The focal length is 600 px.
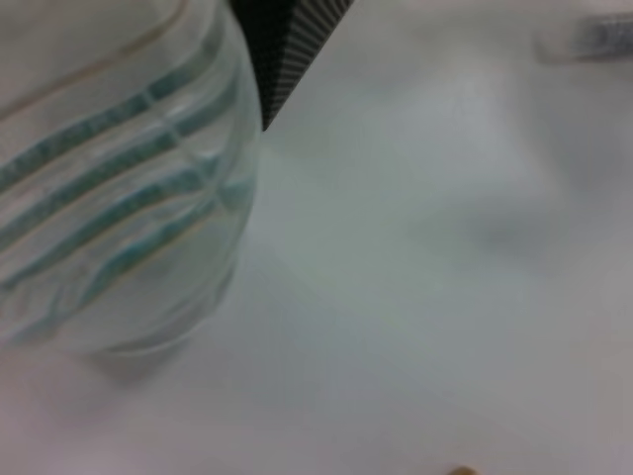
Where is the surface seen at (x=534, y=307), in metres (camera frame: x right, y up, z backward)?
(0.077, -0.023, -0.208)

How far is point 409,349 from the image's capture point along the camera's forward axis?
0.653 feet

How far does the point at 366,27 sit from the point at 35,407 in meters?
0.17

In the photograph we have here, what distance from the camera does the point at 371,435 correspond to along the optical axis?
0.629ft

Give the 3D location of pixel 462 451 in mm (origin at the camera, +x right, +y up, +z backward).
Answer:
(49, -68, -194)

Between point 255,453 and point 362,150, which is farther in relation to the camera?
point 362,150

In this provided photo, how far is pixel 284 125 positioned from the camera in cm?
20.7

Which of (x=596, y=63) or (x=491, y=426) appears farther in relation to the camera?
(x=596, y=63)

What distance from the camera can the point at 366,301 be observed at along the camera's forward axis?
200mm

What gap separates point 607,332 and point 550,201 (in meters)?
0.05

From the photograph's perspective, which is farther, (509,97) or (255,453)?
(509,97)

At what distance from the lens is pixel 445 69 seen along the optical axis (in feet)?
0.72

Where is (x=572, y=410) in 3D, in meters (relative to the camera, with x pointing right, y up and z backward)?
(0.087, -0.057, -0.203)

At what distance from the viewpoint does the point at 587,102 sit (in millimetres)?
226

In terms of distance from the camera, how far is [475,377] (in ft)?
0.66

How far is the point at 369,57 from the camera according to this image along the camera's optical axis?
21.7 centimetres

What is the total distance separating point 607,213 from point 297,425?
0.13 meters

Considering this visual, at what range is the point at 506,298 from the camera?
0.21 meters

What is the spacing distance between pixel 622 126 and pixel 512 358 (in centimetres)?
9.8

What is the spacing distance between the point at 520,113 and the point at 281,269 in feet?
0.35
